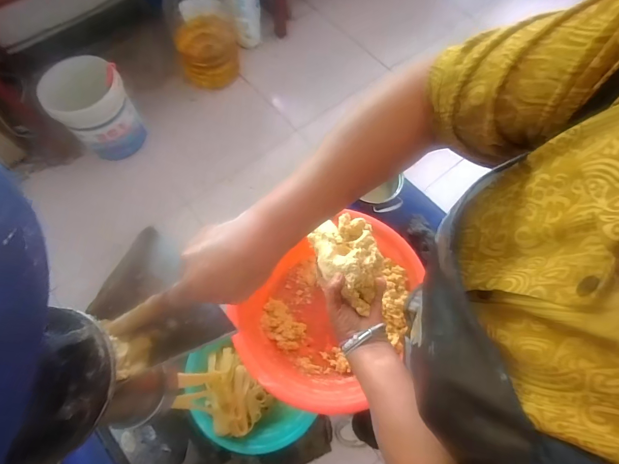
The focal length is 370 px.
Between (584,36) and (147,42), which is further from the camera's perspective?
(147,42)

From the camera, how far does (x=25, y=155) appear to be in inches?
62.42

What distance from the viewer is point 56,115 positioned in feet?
4.413

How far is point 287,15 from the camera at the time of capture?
197.6 centimetres

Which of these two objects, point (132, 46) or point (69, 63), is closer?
point (69, 63)

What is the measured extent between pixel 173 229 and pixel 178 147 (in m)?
0.407

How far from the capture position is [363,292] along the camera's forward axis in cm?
53.7

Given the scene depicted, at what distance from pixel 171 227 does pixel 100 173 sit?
0.391 metres

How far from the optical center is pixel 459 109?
1.022 ft

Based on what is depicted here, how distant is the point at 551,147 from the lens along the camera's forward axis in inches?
9.95

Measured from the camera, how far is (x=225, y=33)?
1727mm

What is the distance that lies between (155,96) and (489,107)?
1.760 m

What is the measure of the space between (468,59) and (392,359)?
1.153ft

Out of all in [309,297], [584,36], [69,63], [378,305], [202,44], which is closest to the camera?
[584,36]

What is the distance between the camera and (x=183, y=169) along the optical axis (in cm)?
172.6

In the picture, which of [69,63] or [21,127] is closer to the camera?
[69,63]

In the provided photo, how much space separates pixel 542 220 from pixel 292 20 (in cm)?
212.8

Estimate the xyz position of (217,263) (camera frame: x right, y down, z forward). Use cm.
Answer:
(-8.1, 2.7, 32.2)

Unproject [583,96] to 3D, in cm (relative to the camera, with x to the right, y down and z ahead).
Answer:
(17.8, -8.8, 24.0)

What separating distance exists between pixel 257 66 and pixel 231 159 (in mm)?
566

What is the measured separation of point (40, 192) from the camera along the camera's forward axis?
1501mm

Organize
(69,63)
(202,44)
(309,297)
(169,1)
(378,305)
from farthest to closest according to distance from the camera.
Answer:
(202,44) → (169,1) → (69,63) → (309,297) → (378,305)

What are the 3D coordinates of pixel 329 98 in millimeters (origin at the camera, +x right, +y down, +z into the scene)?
(103, -684, 1891)
